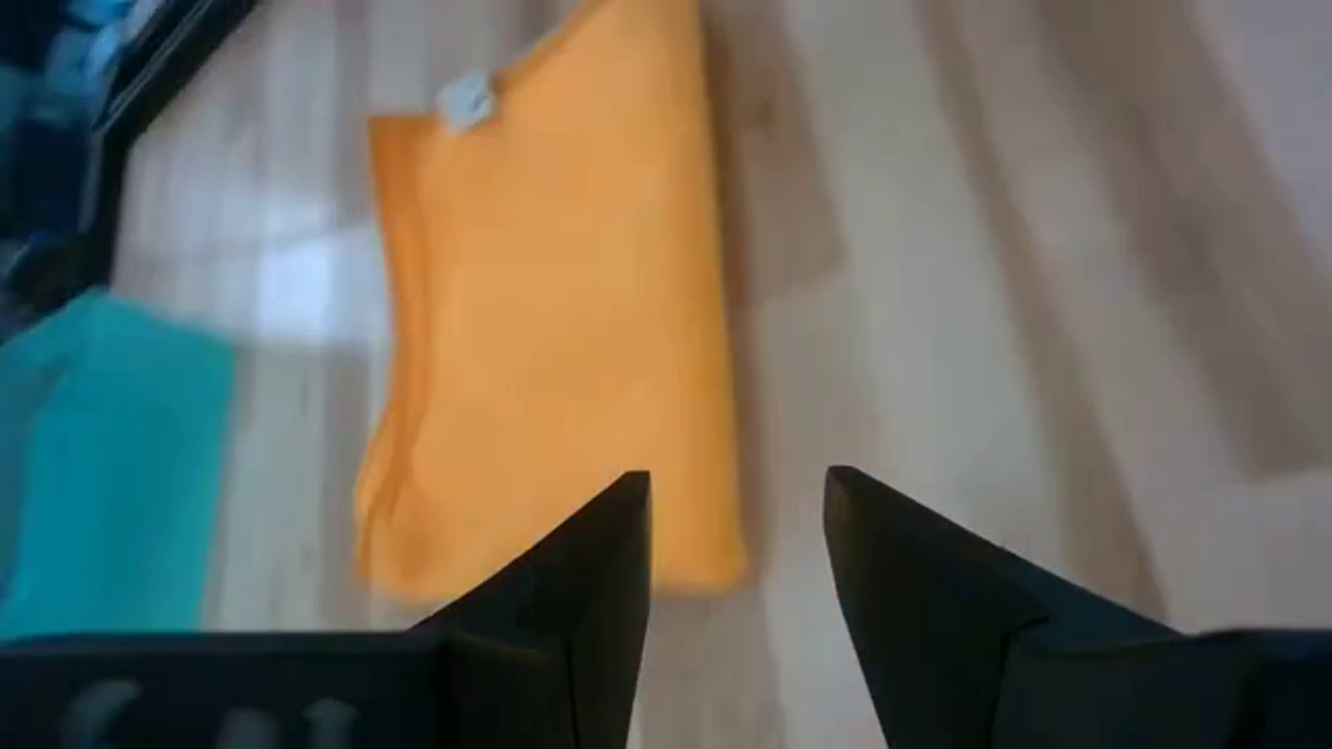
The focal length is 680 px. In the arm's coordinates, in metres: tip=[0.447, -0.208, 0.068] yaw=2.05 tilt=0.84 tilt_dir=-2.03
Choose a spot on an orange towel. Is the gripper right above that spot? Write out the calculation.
Orange towel: at (562, 356)
Where the gripper would land: (886, 531)
Error right in the image ≈ -0.099 m
Error up in the image ≈ 0.061 m
Image right, in the arm's axes = (cos(yaw), sin(yaw)) = (cos(2.05), sin(2.05)) = (-0.461, 0.887)
Image up, in the arm's axes = (-sin(yaw), cos(yaw)) = (-0.887, -0.461)
Move = error right · image right + error up · image up = -0.099 · (-0.461, 0.887) + 0.061 · (-0.887, -0.461) = (-0.008, -0.116) m
New position = tip + move = (0.447, -0.208) + (-0.008, -0.116) = (0.439, -0.324) m
Distance to move = √((-0.008)² + (-0.116)²) = 0.116 m
Lined up (within 0.02 m)? 0.116 ≥ 0.02, so no
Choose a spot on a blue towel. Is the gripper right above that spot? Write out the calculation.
Blue towel: at (113, 377)
Where the gripper would land: (886, 531)
Error right in the image ≈ -0.379 m
Error up in the image ≈ 0.092 m
Image right, in the arm's axes = (cos(yaw), sin(yaw)) = (cos(2.05), sin(2.05)) = (-0.461, 0.887)
Image up, in the arm's axes = (-sin(yaw), cos(yaw)) = (-0.887, -0.461)
Move = error right · image right + error up · image up = -0.379 · (-0.461, 0.887) + 0.092 · (-0.887, -0.461) = (0.093, -0.379) m
New position = tip + move = (0.447, -0.208) + (0.093, -0.379) = (0.540, -0.587) m
Distance to move = √(0.093² + (-0.379)²) = 0.390 m
Lined up (within 0.02 m)? 0.390 ≥ 0.02, so no
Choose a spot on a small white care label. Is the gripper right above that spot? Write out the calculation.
Small white care label: at (465, 102)
Where the gripper would land: (886, 531)
Error right in the image ≈ -0.150 m
Error up in the image ≈ 0.180 m
Image right, in the arm's axes = (cos(yaw), sin(yaw)) = (cos(2.05), sin(2.05)) = (-0.461, 0.887)
Image up, in the arm's axes = (-sin(yaw), cos(yaw)) = (-0.887, -0.461)
Move = error right · image right + error up · image up = -0.150 · (-0.461, 0.887) + 0.180 · (-0.887, -0.461) = (-0.091, -0.216) m
New position = tip + move = (0.447, -0.208) + (-0.091, -0.216) = (0.356, -0.424) m
Distance to move = √((-0.091)² + (-0.216)²) = 0.234 m
Lined up (within 0.02 m)? 0.234 ≥ 0.02, so no
